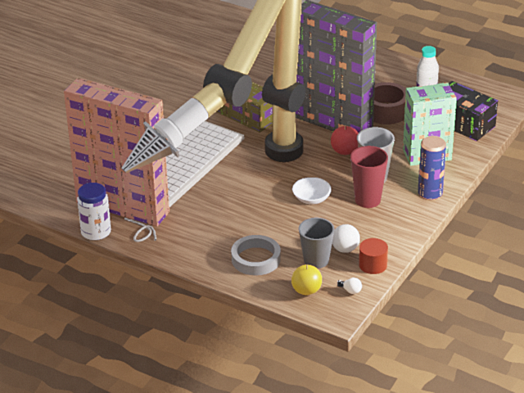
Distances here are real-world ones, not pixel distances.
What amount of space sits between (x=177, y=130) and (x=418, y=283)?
131.3 cm

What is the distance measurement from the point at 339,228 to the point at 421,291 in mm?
966

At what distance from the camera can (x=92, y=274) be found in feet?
13.369

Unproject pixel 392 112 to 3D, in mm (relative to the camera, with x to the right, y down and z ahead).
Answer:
(292, -188, 3445)

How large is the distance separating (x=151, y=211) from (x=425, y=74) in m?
0.724

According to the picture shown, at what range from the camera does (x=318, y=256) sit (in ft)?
9.995

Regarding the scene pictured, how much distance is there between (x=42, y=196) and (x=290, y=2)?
26.40 inches

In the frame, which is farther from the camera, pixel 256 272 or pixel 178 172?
pixel 178 172

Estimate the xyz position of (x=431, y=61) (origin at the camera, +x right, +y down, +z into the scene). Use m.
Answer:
(0.378, -0.301, 3.438)

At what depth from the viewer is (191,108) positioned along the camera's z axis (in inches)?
114.72

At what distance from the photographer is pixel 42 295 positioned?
401.1cm

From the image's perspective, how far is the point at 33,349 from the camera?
12.636ft

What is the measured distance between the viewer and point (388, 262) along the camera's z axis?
3.084 metres

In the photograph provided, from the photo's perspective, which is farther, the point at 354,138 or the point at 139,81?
the point at 139,81

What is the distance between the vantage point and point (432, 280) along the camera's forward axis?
4.035 m

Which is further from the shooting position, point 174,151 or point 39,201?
point 39,201

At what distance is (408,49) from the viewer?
16.168 feet

